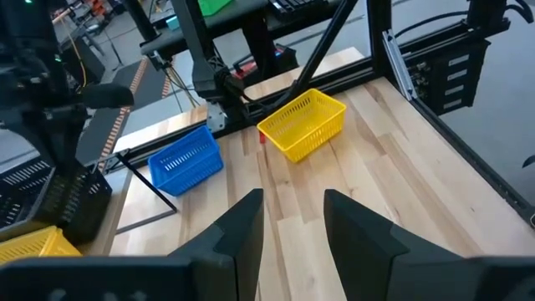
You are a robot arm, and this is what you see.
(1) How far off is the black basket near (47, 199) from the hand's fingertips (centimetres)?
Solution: 32.6
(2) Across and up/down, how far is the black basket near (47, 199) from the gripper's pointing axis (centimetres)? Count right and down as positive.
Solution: (-26.2, 9.7)
